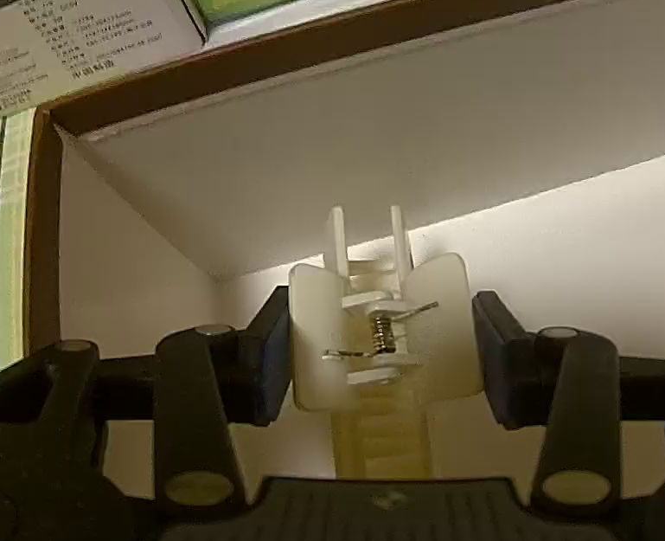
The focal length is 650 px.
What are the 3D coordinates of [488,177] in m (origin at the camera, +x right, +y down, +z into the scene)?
(0.050, -0.029, 0.204)

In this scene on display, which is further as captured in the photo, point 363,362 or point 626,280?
point 626,280

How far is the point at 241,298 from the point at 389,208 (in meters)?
0.066

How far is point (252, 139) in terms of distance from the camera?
0.160 meters

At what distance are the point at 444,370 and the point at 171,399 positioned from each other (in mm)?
71

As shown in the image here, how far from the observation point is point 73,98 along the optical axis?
137 mm

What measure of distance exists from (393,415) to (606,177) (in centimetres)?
13.5

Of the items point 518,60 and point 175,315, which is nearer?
point 518,60

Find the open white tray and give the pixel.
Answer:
(574, 83)

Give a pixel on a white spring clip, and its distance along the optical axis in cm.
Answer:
(378,331), 14.6 cm

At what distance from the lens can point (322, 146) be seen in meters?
0.168

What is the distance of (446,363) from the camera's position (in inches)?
5.49

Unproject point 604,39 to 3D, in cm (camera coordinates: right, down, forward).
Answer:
(6.9, -5.7, 14.5)

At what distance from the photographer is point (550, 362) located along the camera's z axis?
0.340 ft

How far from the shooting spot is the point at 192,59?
134mm

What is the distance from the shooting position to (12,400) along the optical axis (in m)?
0.087

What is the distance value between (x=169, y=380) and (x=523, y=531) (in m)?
0.054

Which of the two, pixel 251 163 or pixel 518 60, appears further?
pixel 251 163

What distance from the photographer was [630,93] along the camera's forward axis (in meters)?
0.172
